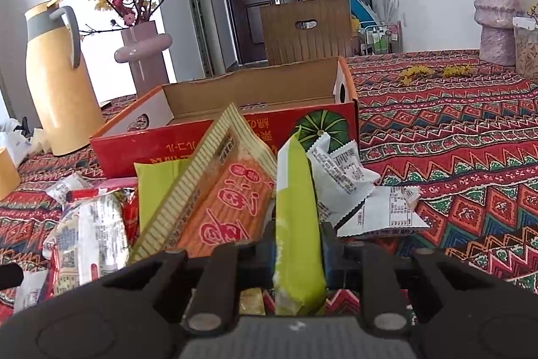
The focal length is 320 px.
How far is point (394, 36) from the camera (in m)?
2.03
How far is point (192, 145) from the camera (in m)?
0.33
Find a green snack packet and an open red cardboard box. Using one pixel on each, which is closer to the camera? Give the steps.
Green snack packet: pixel (296, 208), depth ≈ 12.2 cm
Open red cardboard box: pixel (164, 148), depth ≈ 33.0 cm
Comparison: 12.2 < 33.0
Closer to the camera: green snack packet
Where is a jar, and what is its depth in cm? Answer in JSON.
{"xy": [537, 52], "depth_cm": 44.4}
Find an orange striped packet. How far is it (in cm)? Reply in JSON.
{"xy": [221, 201], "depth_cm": 20.4}
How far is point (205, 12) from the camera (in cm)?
369.0
